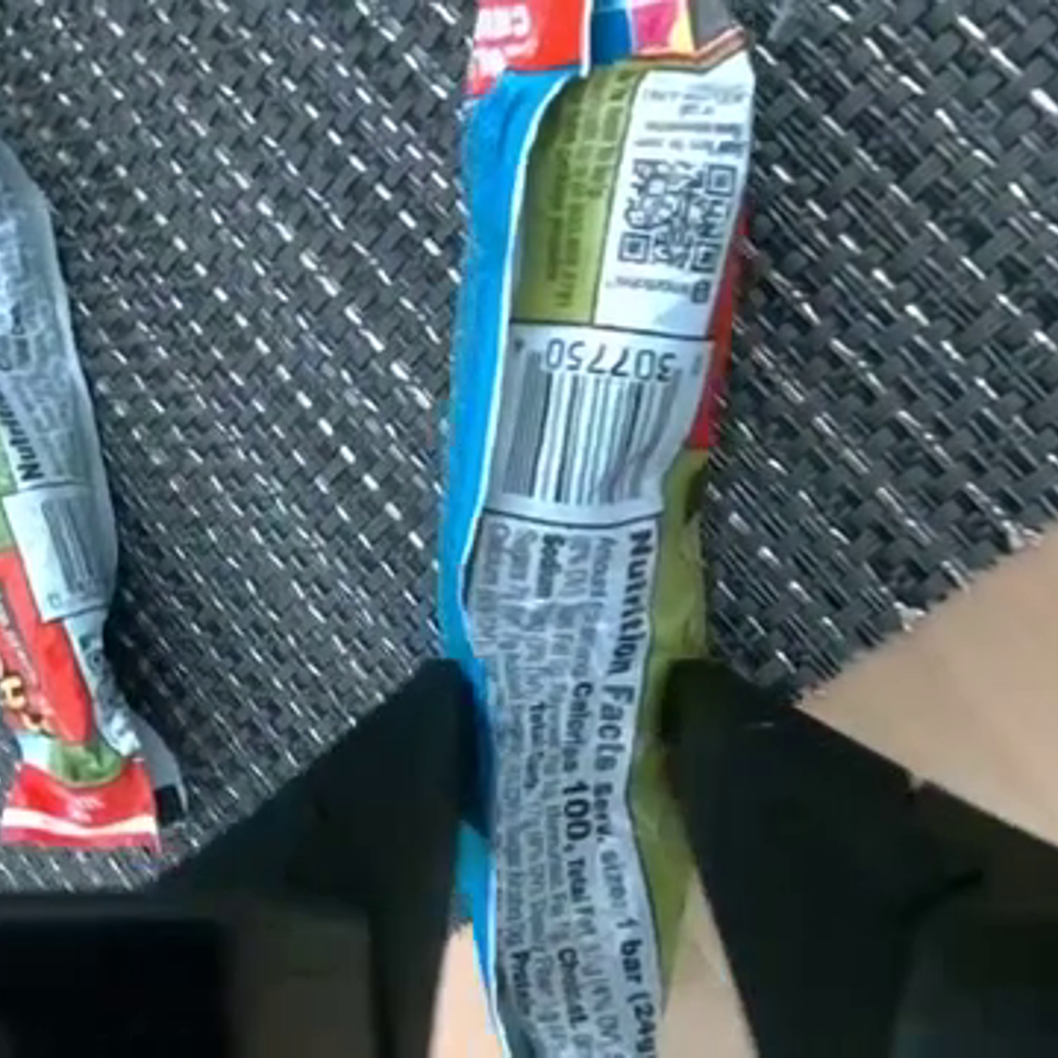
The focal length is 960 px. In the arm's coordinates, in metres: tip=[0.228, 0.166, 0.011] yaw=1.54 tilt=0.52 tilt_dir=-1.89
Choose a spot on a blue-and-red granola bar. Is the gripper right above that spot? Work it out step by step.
Blue-and-red granola bar: pixel (568, 504)
Where the gripper would land: (570, 694)
Gap right in the image ≈ 0.004 m
Gap up in the image ≈ 0.025 m
Image right, in the arm's axes = (cos(yaw), sin(yaw)) = (cos(1.54), sin(1.54)) = (0.031, 1.000)
Image up, in the arm's axes = (-sin(yaw), cos(yaw)) = (-1.000, 0.031)
Move = gap right × image right + gap up × image up = 0.004 × (0.031, 1.000) + 0.025 × (-1.000, 0.031) = (-0.025, 0.005) m
New position = tip + move = (0.228, 0.166) + (-0.025, 0.005) = (0.203, 0.171) m
Length of the move = √((-0.025)² + 0.005²) = 0.025 m
Lined up (within 0.02 m)? 0.025 ≥ 0.02, so no
